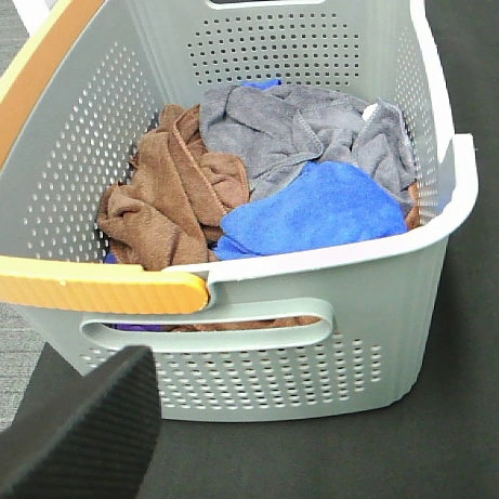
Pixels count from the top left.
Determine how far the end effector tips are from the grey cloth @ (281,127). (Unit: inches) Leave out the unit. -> 15.3
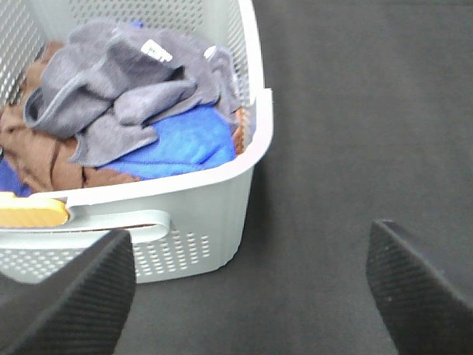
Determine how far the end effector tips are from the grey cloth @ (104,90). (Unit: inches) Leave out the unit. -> 12.4
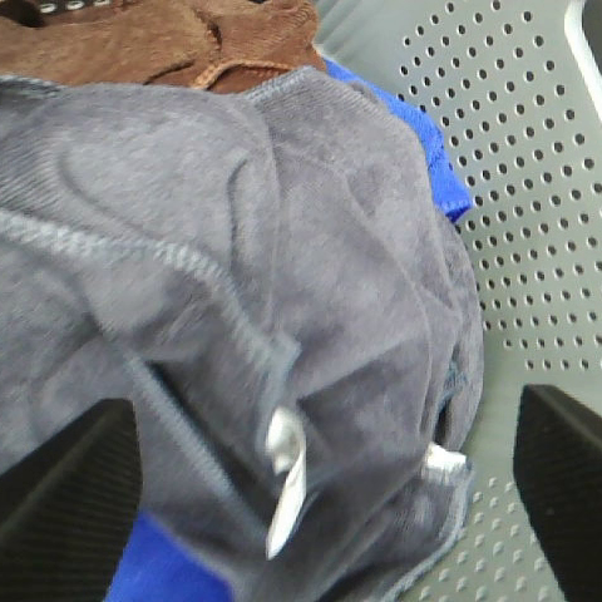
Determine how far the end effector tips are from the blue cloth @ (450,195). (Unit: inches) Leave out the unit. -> 7.7
